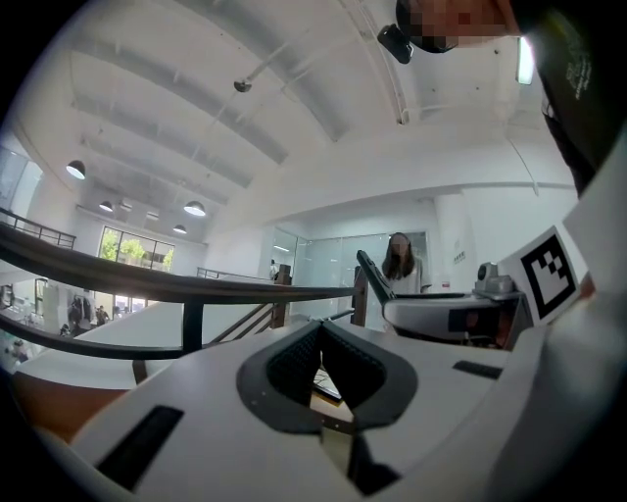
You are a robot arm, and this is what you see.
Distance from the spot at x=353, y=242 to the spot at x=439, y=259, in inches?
Roughly 82.1in.

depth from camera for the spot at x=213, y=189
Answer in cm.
Roughly 394.3cm.

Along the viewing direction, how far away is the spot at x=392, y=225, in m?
Roughly 3.294m.

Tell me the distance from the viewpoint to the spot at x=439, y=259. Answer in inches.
Roughly 102.1in.

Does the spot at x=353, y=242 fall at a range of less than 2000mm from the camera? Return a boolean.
False

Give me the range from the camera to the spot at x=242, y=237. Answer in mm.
Roughly 3756mm.

